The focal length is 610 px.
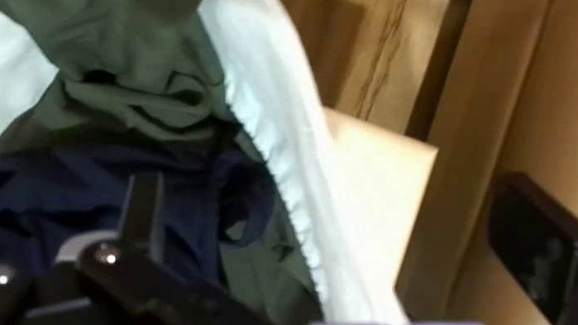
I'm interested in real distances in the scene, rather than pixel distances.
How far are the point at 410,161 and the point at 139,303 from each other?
59.5 cm

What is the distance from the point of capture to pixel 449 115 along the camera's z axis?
1015 mm

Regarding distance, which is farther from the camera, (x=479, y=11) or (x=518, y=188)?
(x=479, y=11)

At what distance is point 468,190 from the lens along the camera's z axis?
0.90 meters

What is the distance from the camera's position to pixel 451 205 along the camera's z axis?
3.042 ft

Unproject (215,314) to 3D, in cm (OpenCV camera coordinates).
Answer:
(-1.1, 2.3, 9.2)

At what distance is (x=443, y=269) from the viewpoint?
2.942 ft

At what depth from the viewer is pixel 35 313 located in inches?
4.12

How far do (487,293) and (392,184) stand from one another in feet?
0.76

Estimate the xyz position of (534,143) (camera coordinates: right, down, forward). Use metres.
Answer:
(0.301, -0.025, 0.792)

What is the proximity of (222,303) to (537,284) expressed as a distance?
0.09m

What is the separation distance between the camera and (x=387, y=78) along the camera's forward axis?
1149mm

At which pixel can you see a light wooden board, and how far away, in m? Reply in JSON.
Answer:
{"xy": [379, 179], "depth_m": 0.661}

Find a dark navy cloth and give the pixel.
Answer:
(64, 196)

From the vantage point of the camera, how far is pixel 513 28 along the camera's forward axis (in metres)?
0.91

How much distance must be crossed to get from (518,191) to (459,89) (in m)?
0.89

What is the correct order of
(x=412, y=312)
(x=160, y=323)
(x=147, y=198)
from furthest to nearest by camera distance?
(x=412, y=312) > (x=147, y=198) > (x=160, y=323)

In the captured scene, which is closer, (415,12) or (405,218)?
(405,218)

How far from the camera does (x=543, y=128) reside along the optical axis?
78.6 cm
